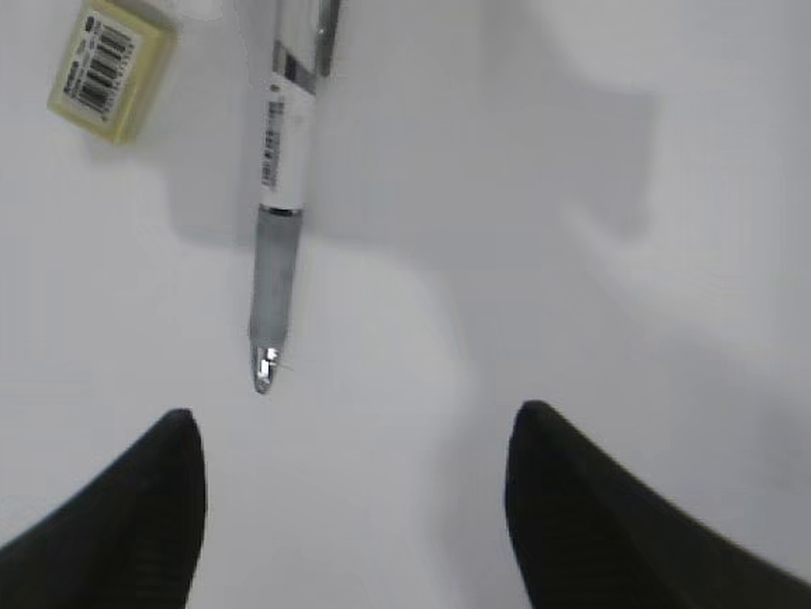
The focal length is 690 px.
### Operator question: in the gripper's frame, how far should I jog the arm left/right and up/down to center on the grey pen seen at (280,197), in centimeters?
1.8 cm to the left, then 2.6 cm up.

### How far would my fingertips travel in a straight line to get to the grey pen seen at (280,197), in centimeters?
8.1 cm.

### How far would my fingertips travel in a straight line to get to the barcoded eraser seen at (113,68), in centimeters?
11.6 cm.

